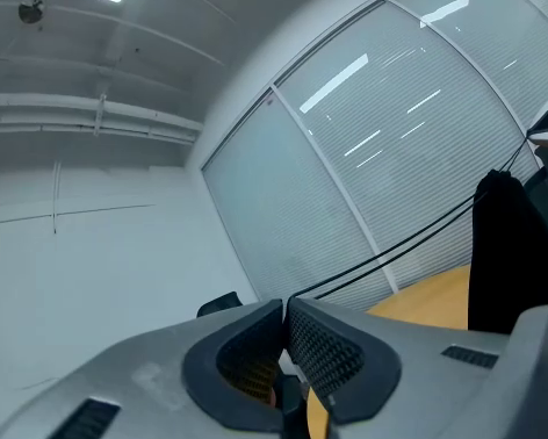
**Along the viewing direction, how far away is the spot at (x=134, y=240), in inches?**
It's about 46.0 inches away.

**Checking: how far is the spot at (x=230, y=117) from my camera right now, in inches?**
Estimated at 55.3 inches.

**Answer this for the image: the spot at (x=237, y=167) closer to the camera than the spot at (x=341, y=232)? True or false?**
false

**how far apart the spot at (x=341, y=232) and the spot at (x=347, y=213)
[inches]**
Roughly 5.0 inches in a straight line.

